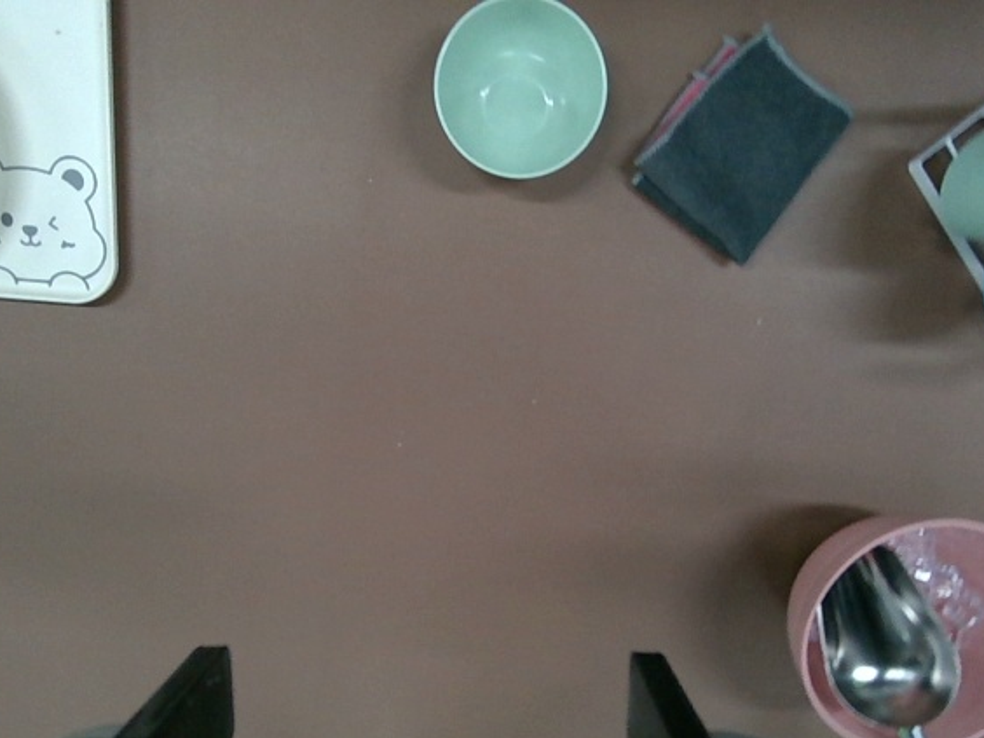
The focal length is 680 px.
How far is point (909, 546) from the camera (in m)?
0.556
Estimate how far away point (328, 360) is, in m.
0.550
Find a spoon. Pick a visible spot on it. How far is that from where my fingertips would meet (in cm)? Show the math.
Where the fingertips would meet: pixel (436, 667), depth: about 16.4 cm
Spoon: pixel (887, 655), depth: about 53.3 cm
Forward = object depth - fingertip depth = 53.3 - 16.4 = 36.9 cm
Right of the fingertips: about 33.5 cm
Down from the fingertips: about 12.6 cm
Straight-line distance = sqrt(forward^2 + right^2 + down^2) = sqrt(36.9^2 + 33.5^2 + 12.6^2) = 51.4 cm
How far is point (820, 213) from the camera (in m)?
0.534
